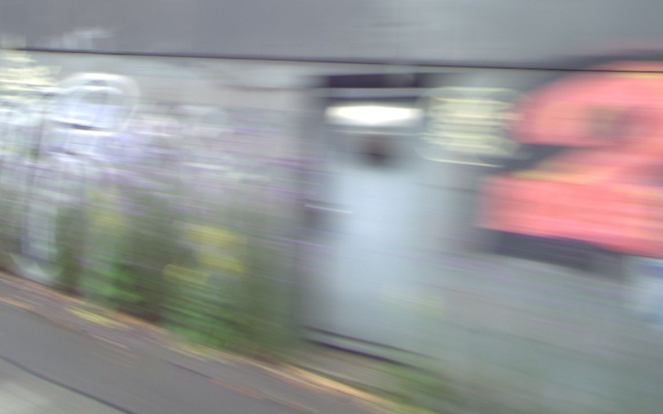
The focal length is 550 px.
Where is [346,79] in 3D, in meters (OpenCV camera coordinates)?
(0.10, -0.93, 4.21)

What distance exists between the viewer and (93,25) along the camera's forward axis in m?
5.22

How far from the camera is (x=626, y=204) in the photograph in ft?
11.0

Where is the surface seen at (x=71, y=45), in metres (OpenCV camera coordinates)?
(-2.67, -1.60, 5.35)

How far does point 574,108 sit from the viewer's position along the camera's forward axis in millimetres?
3511

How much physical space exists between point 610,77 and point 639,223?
2.75 ft

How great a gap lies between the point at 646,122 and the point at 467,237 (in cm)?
117

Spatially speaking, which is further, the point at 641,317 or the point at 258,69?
the point at 258,69

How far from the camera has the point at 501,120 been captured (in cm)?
367

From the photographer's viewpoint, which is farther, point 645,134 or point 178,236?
point 178,236

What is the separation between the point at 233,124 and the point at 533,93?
88.4 inches

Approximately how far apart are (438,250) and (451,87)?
1.07 meters

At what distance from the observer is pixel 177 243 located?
4479mm

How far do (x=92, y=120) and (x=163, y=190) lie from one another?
4.02 ft

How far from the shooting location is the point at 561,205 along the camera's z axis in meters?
3.50

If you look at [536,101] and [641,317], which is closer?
[641,317]

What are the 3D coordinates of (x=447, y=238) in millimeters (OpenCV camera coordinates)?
(730, 189, 3678)

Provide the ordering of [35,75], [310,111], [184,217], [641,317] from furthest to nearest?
[35,75] → [184,217] → [310,111] → [641,317]

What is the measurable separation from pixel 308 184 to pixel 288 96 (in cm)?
69

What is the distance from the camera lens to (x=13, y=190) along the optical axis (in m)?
5.51

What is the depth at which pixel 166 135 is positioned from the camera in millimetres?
4783

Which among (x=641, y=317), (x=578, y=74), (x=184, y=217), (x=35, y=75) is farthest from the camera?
(x=35, y=75)

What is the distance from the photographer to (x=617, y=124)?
3449mm
